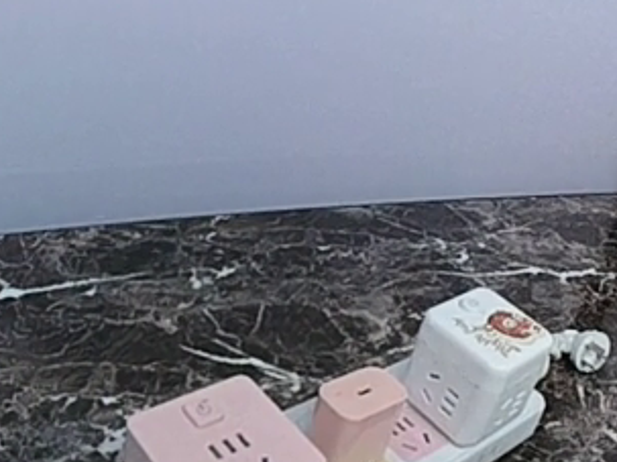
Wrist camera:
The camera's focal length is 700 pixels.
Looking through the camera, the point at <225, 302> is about forty-nine centimetres away.
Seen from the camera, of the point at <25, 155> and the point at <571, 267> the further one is the point at <571, 267>.
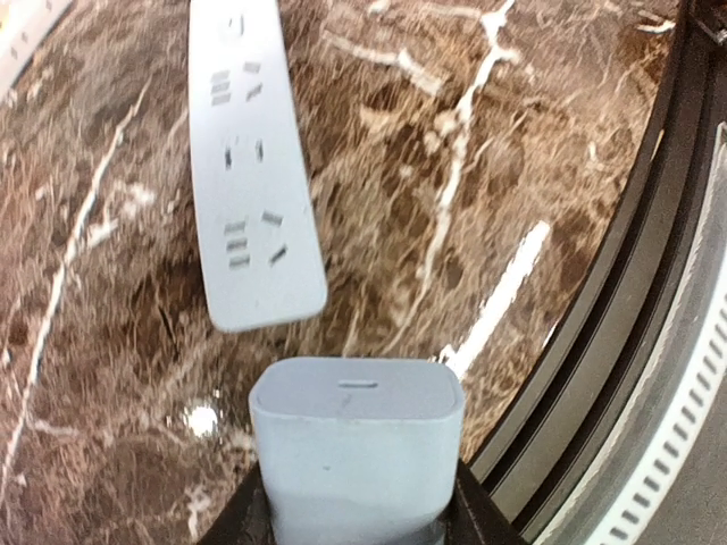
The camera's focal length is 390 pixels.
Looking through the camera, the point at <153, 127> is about seventeen centimetres away.
